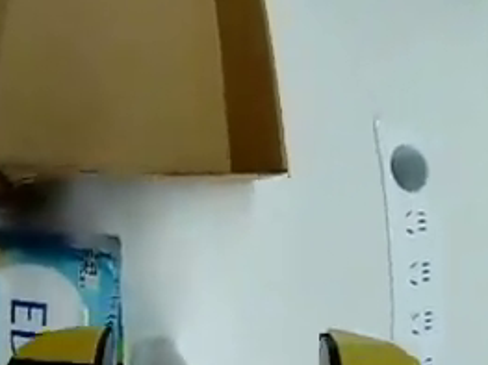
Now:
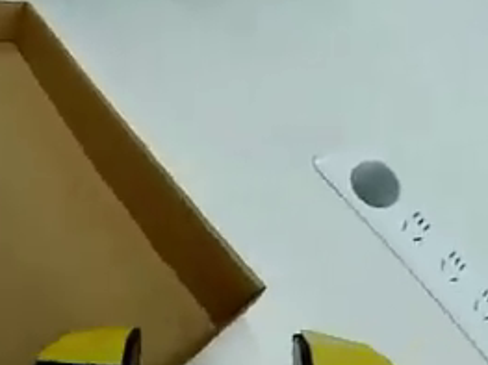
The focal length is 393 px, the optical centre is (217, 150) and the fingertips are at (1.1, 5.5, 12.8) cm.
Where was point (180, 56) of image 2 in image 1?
out of view
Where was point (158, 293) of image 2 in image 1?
[207, 130]
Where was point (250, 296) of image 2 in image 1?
[271, 170]
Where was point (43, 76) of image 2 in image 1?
out of view
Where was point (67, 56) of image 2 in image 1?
out of view
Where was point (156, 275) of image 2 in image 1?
[214, 119]
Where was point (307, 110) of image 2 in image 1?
[397, 80]
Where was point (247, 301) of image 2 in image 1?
[266, 171]
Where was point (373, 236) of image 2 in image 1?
[382, 206]
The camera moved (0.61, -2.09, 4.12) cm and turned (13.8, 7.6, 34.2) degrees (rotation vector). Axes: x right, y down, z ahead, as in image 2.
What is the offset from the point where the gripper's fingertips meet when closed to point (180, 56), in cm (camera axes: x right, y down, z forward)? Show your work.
In image 1: out of view, so can't triangulate
Depth by eye ≈ 33.5 cm
Right of the camera ≈ -3.2 cm
Down from the camera ≈ -8.3 cm
Offset = (right, down, depth) − fingertips = (-3.2, -8.3, 33.5) − (1.1, 5.5, 12.8) = (-4.3, -13.8, 20.7) cm
Between the fingers? no
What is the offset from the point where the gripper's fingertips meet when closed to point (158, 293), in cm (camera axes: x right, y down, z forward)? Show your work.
In image 1: (207, 130)
Lens distortion: too large to triangulate
Depth by eye ≈ 20.3 cm
Right of the camera ≈ -3.2 cm
Down from the camera ≈ 7.8 cm
Offset = (right, down, depth) − fingertips = (-3.2, 7.8, 20.3) − (1.1, 5.5, 12.8) = (-4.3, 2.3, 7.5) cm
Between the fingers? no
